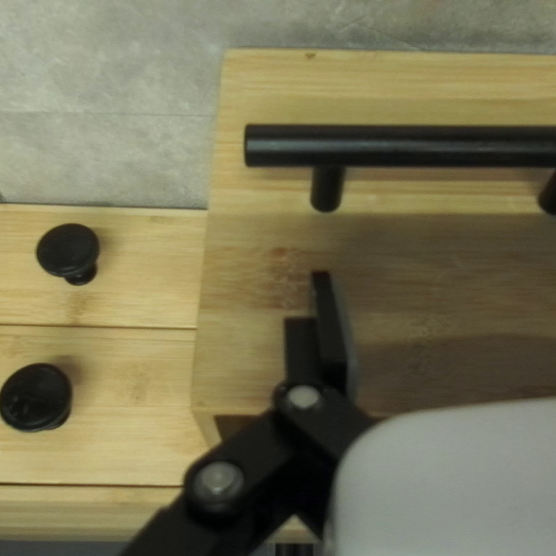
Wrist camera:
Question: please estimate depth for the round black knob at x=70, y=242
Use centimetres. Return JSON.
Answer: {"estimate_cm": 28}

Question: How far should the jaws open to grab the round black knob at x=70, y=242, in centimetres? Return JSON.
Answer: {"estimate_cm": 3}

